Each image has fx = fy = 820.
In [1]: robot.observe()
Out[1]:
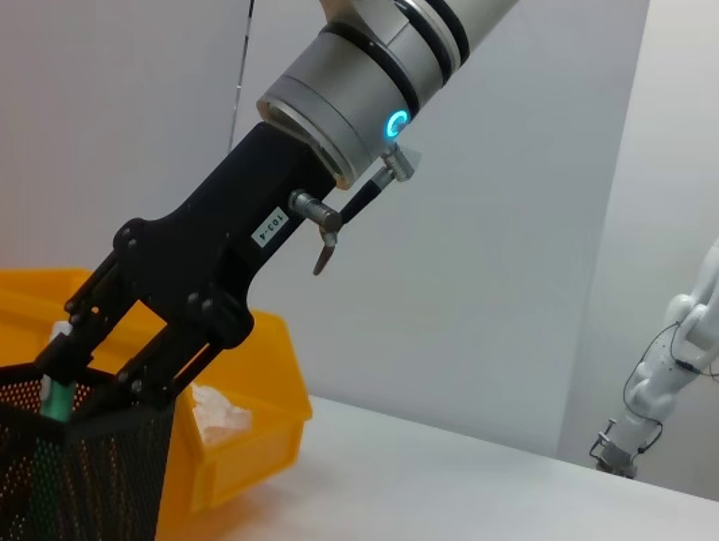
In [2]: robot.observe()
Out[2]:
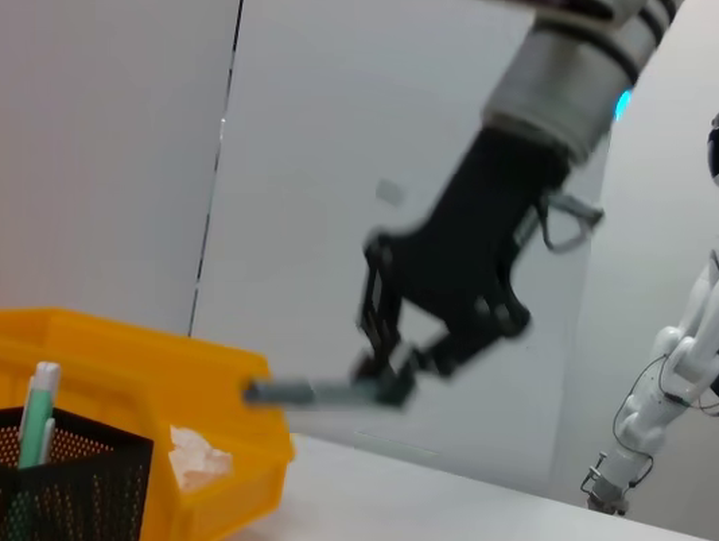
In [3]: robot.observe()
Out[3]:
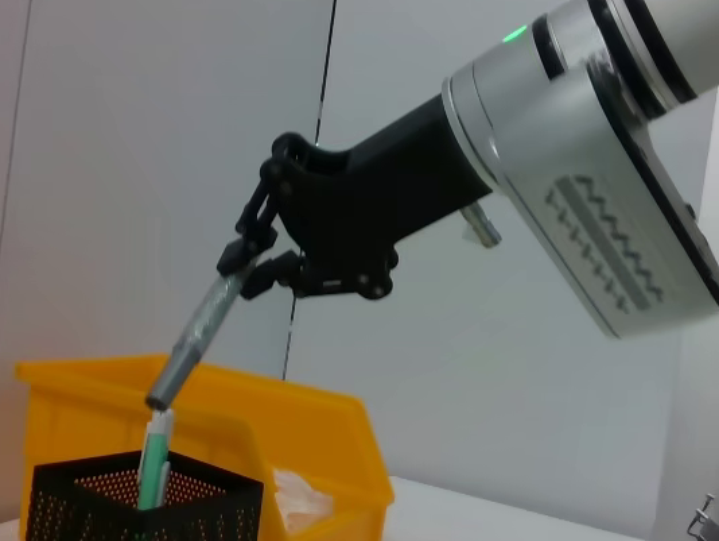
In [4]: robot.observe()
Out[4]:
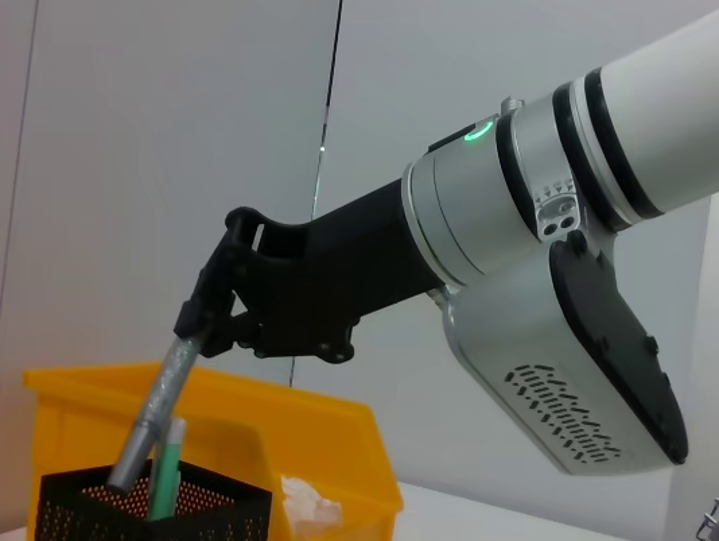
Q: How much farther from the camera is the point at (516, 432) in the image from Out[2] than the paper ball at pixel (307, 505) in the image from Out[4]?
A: 289 mm
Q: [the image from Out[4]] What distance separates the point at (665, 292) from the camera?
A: 774 mm
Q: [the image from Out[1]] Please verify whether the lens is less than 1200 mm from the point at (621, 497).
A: Yep
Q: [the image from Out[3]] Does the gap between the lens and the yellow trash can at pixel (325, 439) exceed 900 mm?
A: Nope
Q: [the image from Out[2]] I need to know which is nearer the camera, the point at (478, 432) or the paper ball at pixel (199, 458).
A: The paper ball at pixel (199, 458)
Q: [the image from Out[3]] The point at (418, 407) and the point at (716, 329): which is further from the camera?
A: The point at (716, 329)
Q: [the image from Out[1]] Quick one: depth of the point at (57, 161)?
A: 651 mm
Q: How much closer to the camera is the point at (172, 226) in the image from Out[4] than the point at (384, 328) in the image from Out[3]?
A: 172 mm
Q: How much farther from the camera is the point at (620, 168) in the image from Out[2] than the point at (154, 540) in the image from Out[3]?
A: 1998 mm
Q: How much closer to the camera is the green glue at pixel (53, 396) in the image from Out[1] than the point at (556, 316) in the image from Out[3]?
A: 437 mm
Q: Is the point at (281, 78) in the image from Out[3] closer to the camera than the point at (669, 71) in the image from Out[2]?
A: Yep
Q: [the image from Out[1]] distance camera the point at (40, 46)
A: 612 mm
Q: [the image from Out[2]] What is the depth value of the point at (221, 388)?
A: 554 mm
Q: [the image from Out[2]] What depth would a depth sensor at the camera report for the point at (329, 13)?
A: 842 mm
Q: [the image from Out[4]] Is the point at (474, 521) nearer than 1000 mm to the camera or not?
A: Yep
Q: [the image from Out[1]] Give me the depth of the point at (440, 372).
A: 833 mm
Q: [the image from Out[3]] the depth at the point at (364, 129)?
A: 880 mm
